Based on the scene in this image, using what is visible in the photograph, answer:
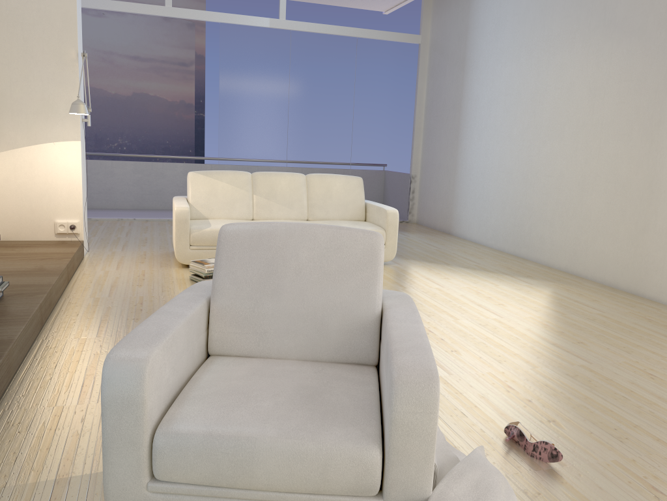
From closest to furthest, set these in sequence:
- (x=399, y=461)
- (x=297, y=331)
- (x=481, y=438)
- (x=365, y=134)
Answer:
(x=399, y=461)
(x=297, y=331)
(x=481, y=438)
(x=365, y=134)

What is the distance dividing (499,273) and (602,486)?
372cm

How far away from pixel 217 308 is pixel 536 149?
204 inches

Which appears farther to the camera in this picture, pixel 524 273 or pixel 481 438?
pixel 524 273

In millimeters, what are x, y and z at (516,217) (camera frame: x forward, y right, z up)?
(6701, 2120, 382)

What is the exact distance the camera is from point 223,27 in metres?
7.93

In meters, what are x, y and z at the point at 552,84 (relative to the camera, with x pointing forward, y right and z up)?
(6.08, 2.30, 1.75)

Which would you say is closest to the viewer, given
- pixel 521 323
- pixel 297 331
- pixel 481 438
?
pixel 297 331

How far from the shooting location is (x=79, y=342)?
3253 mm

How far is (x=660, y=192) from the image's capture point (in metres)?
4.79

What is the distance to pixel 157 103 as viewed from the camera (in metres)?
13.8

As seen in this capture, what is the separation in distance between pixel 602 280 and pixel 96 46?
36.6ft

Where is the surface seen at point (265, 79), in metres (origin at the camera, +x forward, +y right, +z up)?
(8.22, -0.97, 2.42)

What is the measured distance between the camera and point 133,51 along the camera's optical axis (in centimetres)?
1300

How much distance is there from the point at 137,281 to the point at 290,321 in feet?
9.76

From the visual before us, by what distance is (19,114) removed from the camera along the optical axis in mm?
5120

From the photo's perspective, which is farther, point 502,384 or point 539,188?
point 539,188

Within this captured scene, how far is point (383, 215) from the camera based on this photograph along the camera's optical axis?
579 centimetres

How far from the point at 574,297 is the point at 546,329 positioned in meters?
1.10

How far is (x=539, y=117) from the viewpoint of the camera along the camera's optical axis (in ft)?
20.6

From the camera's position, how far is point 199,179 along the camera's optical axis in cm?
576

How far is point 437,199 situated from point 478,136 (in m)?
1.35

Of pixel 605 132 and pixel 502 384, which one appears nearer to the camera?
pixel 502 384
